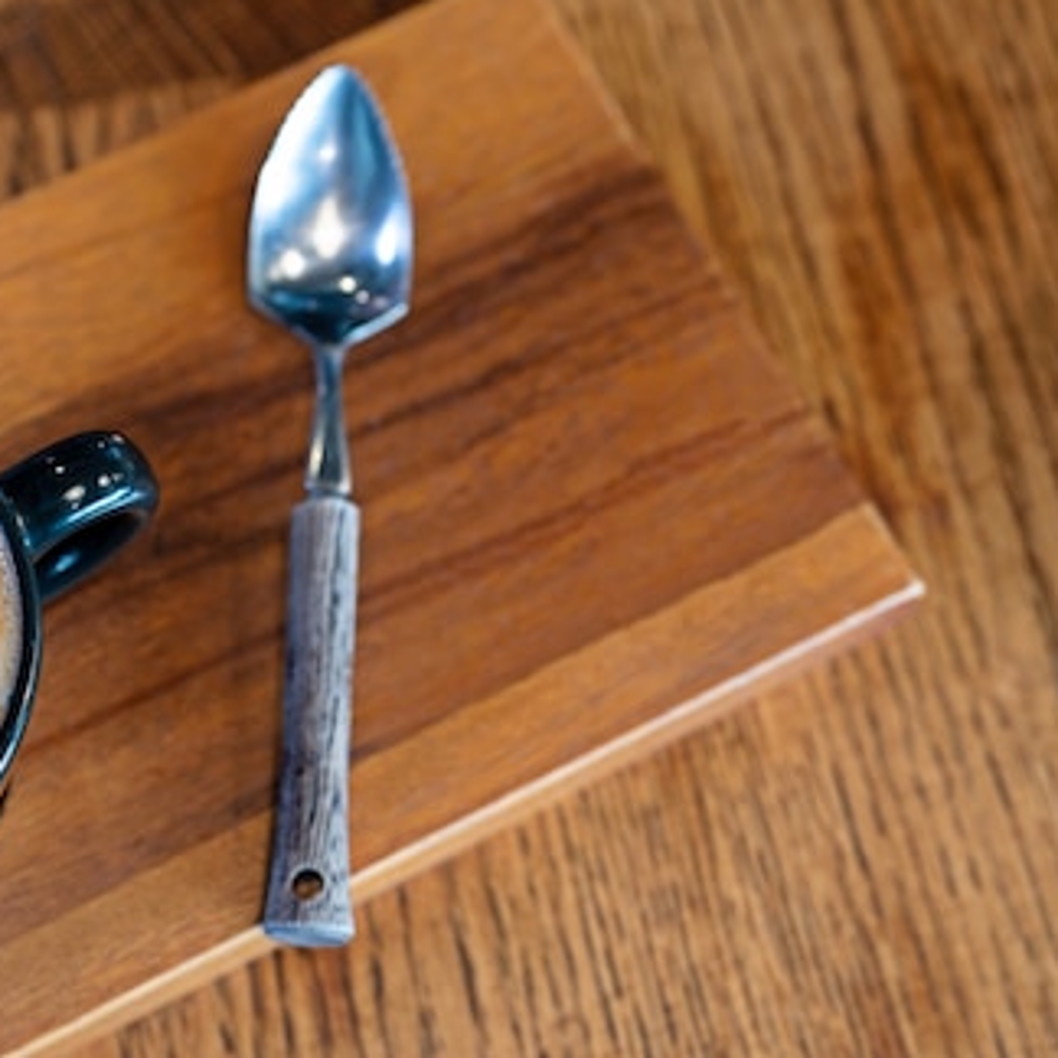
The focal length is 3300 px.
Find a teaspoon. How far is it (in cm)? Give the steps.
Location: (331, 308)
Endpoints: (305, 942), (337, 66)
Apparent size = √((337 − 305)² + (942 − 66)²) = 877 px
Physical size ≈ 14.9 cm
Depth = focal length × physical size / apparent size = 3300 × 14.9 / 877 = 56.1 cm
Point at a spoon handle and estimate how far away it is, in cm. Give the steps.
Location: (315, 733)
Endpoints: (308, 945), (328, 494)
Apparent size = √((328 − 308)² + (945 − 494)²) = 451 px
Physical size ≈ 7.2 cm
Depth = focal length × physical size / apparent size = 3300 × 7.2 / 451 = 52.7 cm
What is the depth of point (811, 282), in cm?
60.0
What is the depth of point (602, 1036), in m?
0.544
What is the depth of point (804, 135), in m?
0.611
